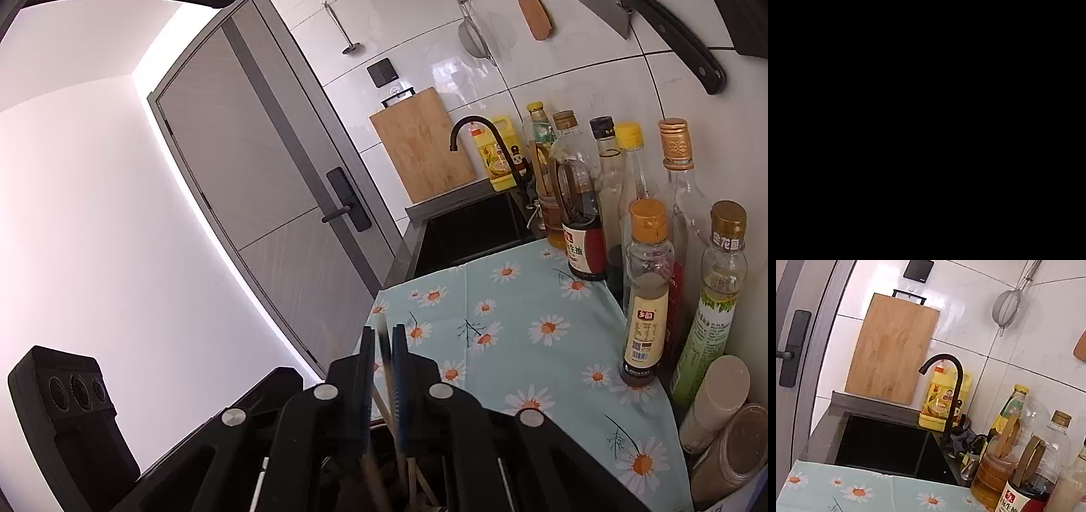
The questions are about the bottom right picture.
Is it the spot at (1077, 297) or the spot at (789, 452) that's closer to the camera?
spot at (1077, 297)
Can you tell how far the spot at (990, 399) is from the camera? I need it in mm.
977
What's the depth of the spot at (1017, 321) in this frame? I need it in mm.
957
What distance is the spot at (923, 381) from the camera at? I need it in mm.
1077
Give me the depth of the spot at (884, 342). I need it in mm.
1017
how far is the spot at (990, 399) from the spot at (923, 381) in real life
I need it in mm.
257
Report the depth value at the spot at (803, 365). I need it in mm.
1017
